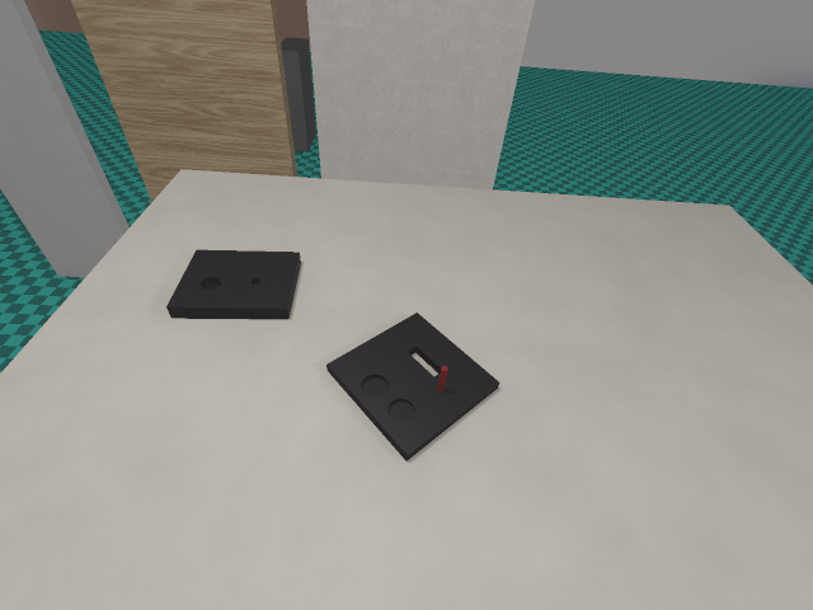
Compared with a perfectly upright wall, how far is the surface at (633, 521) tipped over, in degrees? about 90 degrees
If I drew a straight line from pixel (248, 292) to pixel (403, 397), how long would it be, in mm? about 179 mm
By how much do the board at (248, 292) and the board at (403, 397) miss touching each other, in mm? about 71 mm
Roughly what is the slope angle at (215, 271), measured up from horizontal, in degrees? about 2 degrees
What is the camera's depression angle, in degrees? about 44 degrees
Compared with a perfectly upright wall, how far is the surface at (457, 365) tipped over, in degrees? about 90 degrees
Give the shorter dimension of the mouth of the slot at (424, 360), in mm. about 10 mm
